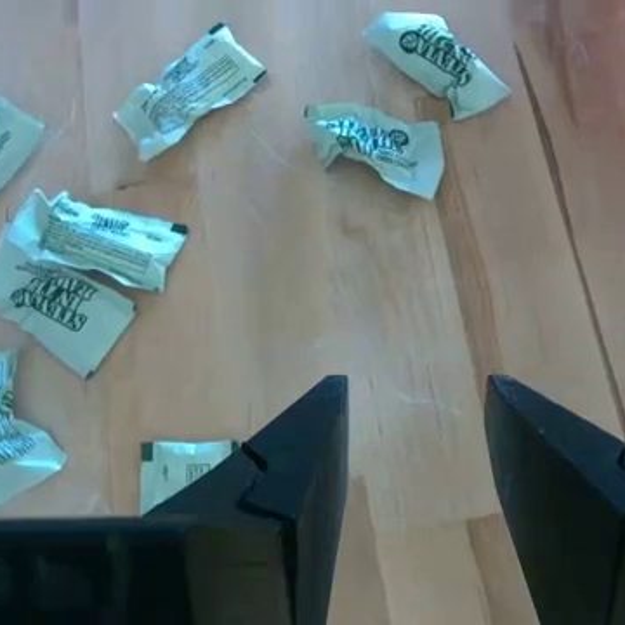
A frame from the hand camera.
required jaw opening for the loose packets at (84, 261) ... 2.5 cm
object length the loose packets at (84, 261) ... 5.5 cm
